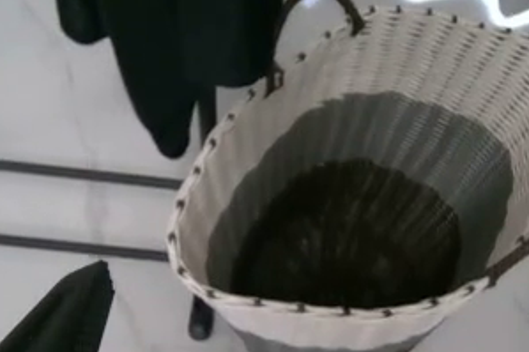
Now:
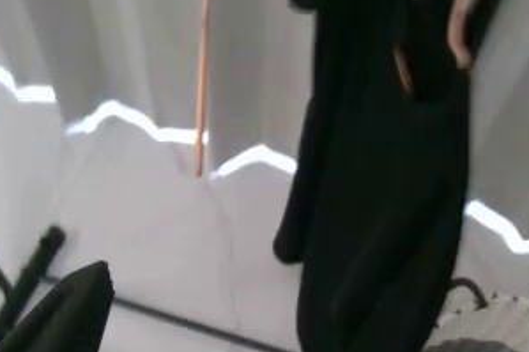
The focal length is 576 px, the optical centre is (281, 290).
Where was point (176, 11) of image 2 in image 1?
out of view
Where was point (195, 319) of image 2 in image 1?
[39, 162]
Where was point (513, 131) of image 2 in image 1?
out of view
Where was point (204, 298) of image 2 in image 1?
[45, 135]
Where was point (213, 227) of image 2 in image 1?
[41, 50]
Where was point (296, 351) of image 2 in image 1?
[169, 177]
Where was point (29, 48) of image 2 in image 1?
out of view
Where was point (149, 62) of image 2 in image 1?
out of view
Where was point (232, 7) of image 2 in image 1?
out of view
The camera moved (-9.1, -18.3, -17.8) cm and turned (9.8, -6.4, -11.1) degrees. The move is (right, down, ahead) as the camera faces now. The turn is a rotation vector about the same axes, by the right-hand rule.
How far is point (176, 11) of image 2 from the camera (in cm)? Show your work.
Match in image 1: out of view, so can't triangulate
Depth ≈ 127.1 cm
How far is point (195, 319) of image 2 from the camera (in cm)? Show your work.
Match in image 1: (39, 162)
Lens distortion: small
Without the rotation = (39, 162) rotated by (-9.8, 6.4, 11.1) degrees = (135, 230)
Shift in y = 230 - 319 = -89 px
Pixels from centre = 230 - 290 = -60 px
Depth = (focal length × move down - pixels from centre × move ahead) / shift = (576 × (-18.3) - (-60) × (-17.8)) / (-89) = (-10540.8 - 1068) / (-89) = -11608.8 / (-89) = 130.4 cm
